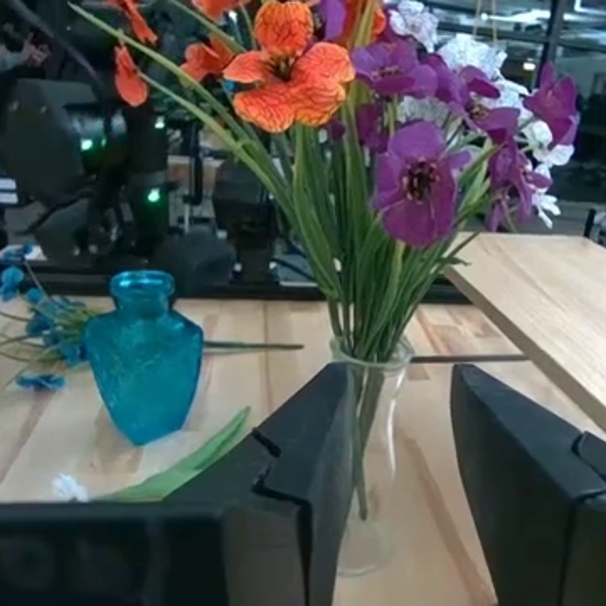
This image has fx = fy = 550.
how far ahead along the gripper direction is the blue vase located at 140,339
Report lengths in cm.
About 26.2 cm along the axis.
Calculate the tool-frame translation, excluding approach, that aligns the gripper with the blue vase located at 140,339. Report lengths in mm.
It's 171 mm to the left and 109 mm down in the gripper's frame.
